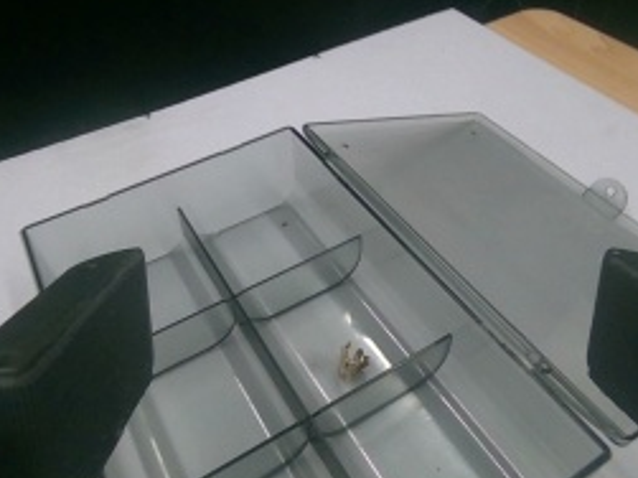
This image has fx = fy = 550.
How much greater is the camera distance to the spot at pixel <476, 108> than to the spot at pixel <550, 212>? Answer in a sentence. The spot at pixel <476, 108> sits 7.0cm further back.
